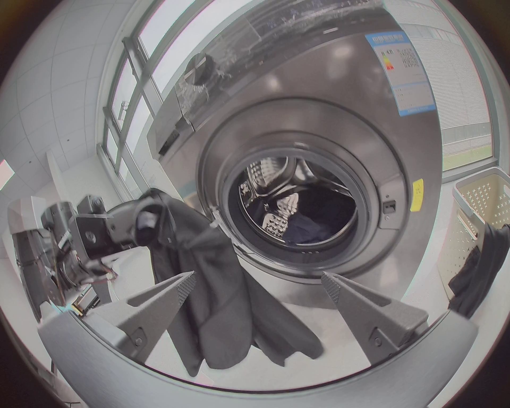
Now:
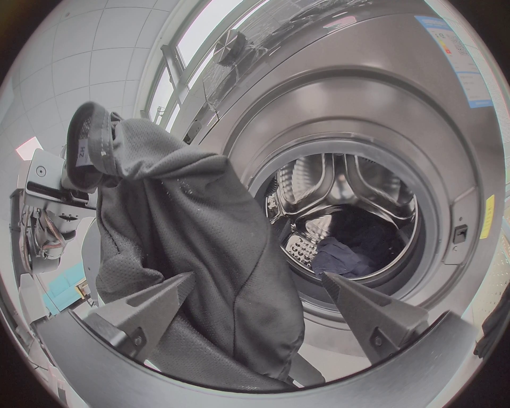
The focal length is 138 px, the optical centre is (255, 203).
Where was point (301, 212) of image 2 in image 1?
[272, 193]
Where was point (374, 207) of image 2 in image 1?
[333, 185]
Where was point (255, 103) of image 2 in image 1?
[224, 119]
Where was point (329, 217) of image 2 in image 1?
[297, 195]
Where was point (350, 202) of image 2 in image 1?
[312, 182]
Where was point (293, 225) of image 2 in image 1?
[266, 205]
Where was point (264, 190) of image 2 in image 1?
[237, 182]
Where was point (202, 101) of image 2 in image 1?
[177, 113]
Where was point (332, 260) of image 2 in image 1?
[299, 230]
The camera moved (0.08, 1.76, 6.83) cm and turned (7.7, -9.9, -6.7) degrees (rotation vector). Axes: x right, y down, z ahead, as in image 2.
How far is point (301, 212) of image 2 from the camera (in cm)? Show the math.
In image 1: (272, 193)
Lens distortion: small
Corrected for the turn = (272, 193) rotated by (-7.7, 9.9, 6.7) degrees = (297, 215)
Disparity in x = 297 - 301 = -4 px, too small to triangulate
Depth: about 51.5 cm
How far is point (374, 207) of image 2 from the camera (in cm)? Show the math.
In image 1: (333, 185)
Lens distortion: too large to triangulate
Depth: about 34.2 cm
